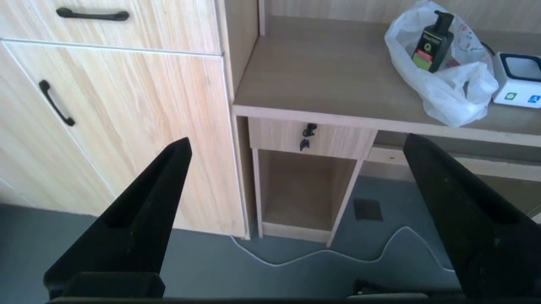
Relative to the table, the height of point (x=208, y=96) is 2 cm.
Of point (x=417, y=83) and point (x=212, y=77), point (x=417, y=83) is lower.
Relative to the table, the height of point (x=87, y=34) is 13 cm.
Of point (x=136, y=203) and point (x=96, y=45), point (x=136, y=203) is higher.
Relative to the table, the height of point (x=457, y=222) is 31 cm.
